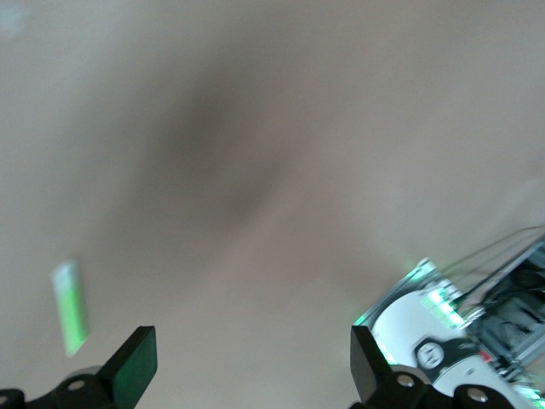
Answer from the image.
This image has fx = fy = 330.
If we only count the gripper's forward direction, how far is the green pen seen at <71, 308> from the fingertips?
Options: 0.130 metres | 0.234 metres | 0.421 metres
0.234 metres
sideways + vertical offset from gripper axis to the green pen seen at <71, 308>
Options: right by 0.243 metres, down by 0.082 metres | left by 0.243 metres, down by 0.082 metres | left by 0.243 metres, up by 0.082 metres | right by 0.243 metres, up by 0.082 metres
left by 0.243 metres, down by 0.082 metres
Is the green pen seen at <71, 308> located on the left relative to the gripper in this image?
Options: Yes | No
Yes
